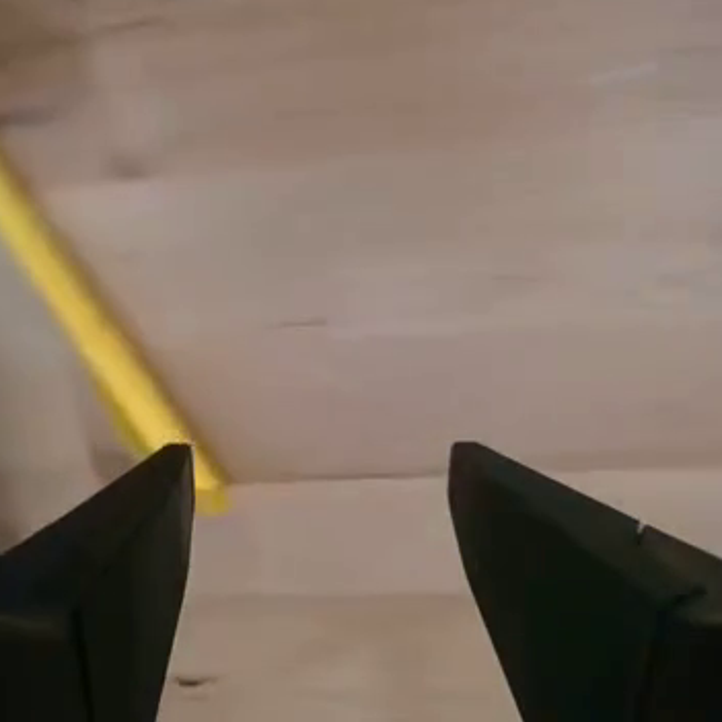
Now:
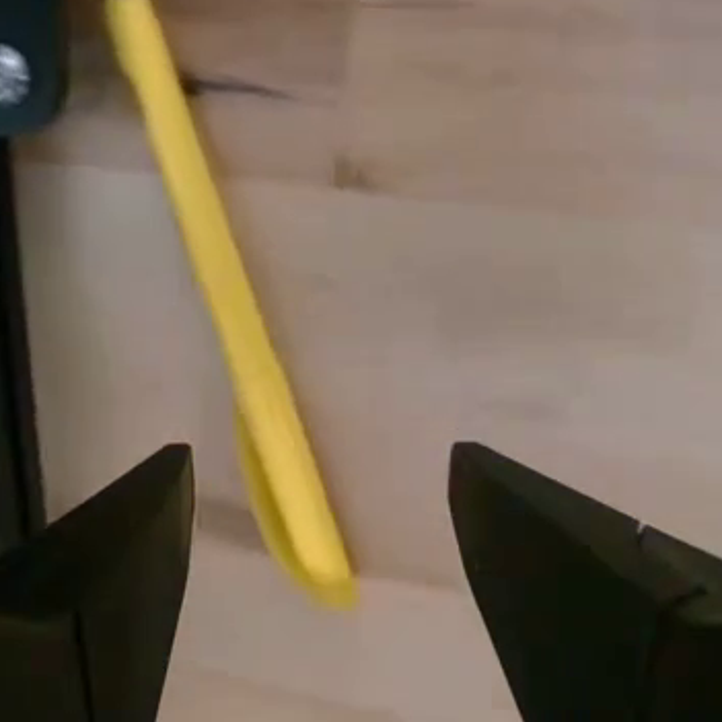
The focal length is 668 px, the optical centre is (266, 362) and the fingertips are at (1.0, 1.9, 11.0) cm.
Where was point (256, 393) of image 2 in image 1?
[106, 363]
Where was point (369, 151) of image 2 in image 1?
[136, 146]
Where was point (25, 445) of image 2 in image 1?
out of view
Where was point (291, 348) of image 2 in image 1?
[126, 316]
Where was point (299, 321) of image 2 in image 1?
[126, 293]
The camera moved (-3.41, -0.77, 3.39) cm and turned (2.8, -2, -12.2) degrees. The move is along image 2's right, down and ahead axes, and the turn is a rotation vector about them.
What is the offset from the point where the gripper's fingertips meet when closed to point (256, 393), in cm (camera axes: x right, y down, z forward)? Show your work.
Match in image 1: (106, 363)
Lens distortion: small
Corrected for the turn = (106, 363) rotated by (-2.8, 2, 12.2) degrees = (130, 364)
Parallax in x = 130 - 256 = -126 px
Pixels from centre = 130 - 266 = -136 px
Depth = (focal length * move right - pixels from centre * move ahead) / parallax = (668 * (-3.41) - (-136) * 3.39) / (-126) = (-2277.88 - (-461.04)) / (-126) = -1816.84 / (-126) = 14.4 cm
Right of the camera = (x - centre x) * depth / focal length = (256 - 266) * 14.4 / 668 = -0.2 cm
Down from the camera = (y - centre y) * depth / focal length = (393 - 362) * 14.4 / 668 = 0.7 cm
From the fingertips = (right, down, depth) - fingertips = (-0.2, 0.7, 14.4) - (1.0, 1.9, 11.0) = (-1.2, -1.2, 3.4) cm
Between the fingers? no
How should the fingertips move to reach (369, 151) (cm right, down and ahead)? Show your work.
Match in image 1: (136, 146)
Lens distortion: small
Corrected for the turn = (136, 146) rotated by (-2.8, 2, 12.2) degrees = (206, 163)
Parallax in x = 206 - 369 = -163 px
Pixels from centre = 206 - 266 = -60 px
Depth = (focal length * move right - pixels from centre * move ahead) / parallax = (668 * (-3.41) - (-60) * 3.39) / (-163) = (-2277.88 - (-203.4)) / (-163) = -2074.48 / (-163) = 12.7 cm
Right of the camera = (x - centre x) * depth / focal length = (369 - 266) * 12.7 / 668 = 2.0 cm
Down from the camera = (y - centre y) * depth / focal length = (151 - 362) * 12.7 / 668 = -4.0 cm
From the fingertips = (right, down, depth) - fingertips = (2.0, -4.0, 12.7) - (1.0, 1.9, 11.0) = (1.0, -5.9, 1.7) cm
Between the fingers? no
